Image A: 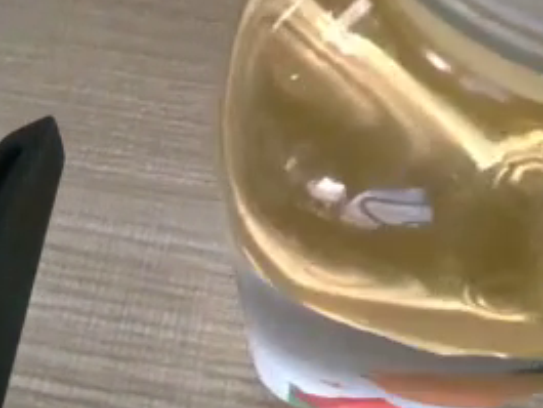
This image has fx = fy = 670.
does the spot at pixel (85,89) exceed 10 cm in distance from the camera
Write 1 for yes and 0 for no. 1
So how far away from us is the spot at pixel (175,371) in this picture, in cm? roughly 19.4 cm
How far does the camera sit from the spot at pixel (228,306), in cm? roughly 20.2 cm
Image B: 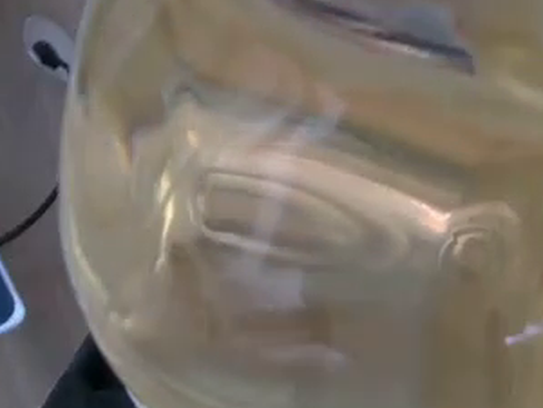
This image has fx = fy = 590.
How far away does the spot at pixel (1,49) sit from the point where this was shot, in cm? roughly 46.9 cm
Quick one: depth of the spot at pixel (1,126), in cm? roughly 43.6 cm
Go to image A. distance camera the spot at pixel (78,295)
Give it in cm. roughly 20.3 cm
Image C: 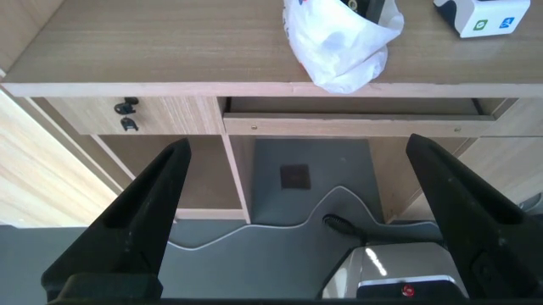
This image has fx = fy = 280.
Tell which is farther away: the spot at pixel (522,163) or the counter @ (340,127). the spot at pixel (522,163)
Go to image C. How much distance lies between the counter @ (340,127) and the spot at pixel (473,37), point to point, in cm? roughly 26.4 cm
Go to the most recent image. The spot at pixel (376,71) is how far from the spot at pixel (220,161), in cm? roughly 73.5 cm
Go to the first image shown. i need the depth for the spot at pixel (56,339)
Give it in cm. roughly 19.8 cm
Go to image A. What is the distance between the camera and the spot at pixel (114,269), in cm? roughly 20.7 cm
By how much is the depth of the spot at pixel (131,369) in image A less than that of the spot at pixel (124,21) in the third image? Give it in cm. 31.9 cm
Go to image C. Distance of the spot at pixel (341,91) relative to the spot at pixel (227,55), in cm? roughly 19.6 cm
